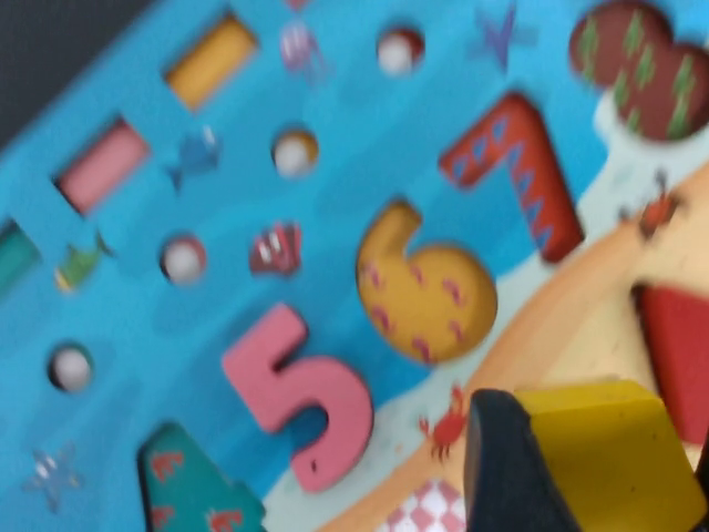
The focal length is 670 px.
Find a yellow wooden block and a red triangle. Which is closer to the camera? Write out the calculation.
Yellow wooden block: at (227, 44), depth ≈ 17.5 cm
Red triangle: at (672, 315), depth ≈ 14.9 cm
Compare the depths: 14.9 < 17.5
Closer: red triangle
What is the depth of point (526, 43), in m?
0.165
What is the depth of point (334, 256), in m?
0.164
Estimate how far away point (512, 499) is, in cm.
7.8
